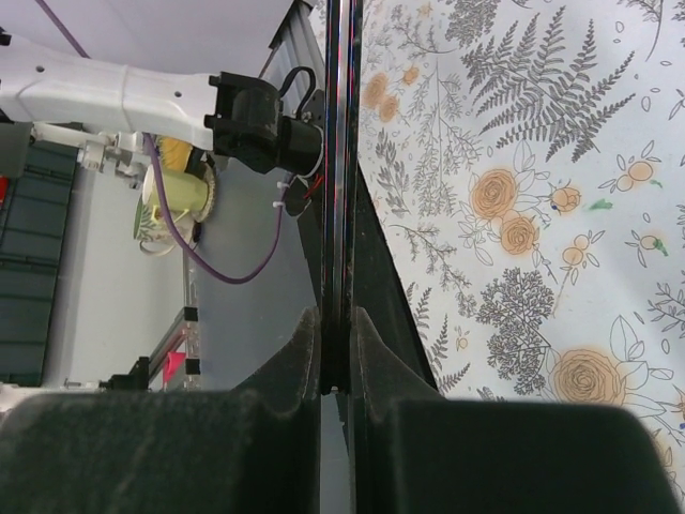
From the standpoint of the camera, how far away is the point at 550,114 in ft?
0.96

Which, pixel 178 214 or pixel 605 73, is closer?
pixel 605 73

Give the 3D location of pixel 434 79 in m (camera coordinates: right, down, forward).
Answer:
(0.086, -0.172, 0.395)

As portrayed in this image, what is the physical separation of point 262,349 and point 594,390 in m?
0.43

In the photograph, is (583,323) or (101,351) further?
(101,351)

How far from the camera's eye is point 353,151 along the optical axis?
105 millimetres

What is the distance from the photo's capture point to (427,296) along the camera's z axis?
1.177ft

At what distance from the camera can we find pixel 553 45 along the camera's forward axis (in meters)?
0.30

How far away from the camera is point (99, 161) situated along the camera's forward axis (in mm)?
958

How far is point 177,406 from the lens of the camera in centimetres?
3.4

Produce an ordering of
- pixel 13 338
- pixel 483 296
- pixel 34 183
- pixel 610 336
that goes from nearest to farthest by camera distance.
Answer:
pixel 610 336, pixel 483 296, pixel 13 338, pixel 34 183

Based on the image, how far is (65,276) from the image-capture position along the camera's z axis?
259.6 cm

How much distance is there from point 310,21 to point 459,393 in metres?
0.57

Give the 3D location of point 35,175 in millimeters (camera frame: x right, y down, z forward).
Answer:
(-1930, -544, 2612)

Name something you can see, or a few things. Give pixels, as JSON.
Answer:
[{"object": "handles", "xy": [179, 247]}]

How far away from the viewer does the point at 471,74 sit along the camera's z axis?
35.9 cm

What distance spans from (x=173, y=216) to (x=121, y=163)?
28.4cm

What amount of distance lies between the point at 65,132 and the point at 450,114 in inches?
36.25
